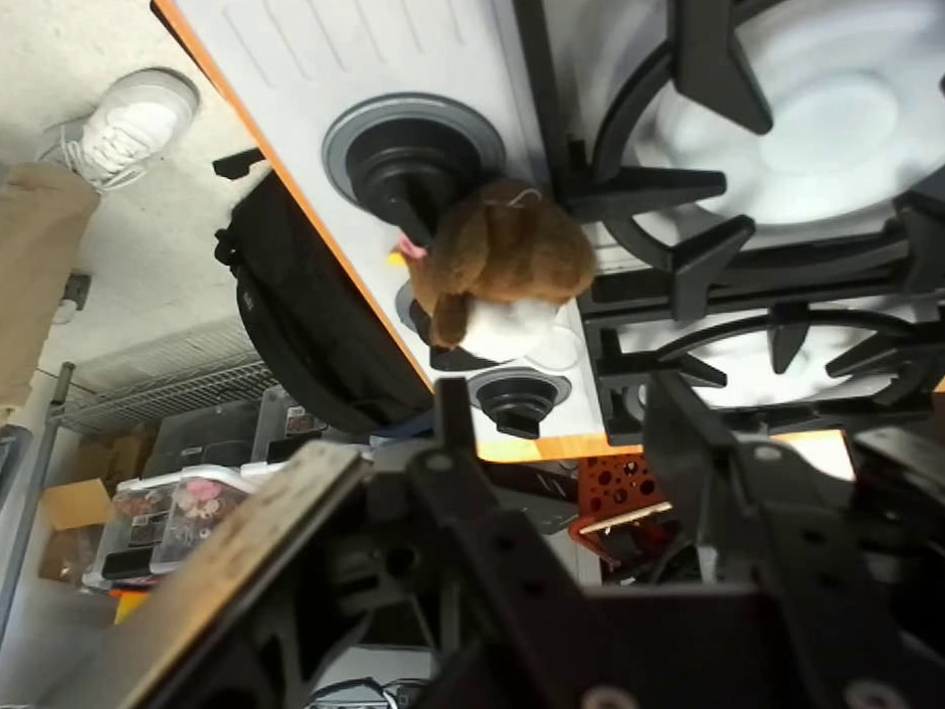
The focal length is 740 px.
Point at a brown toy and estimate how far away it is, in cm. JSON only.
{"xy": [513, 252], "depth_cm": 19.5}
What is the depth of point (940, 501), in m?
0.110
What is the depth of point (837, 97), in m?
0.188
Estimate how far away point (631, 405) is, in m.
0.353
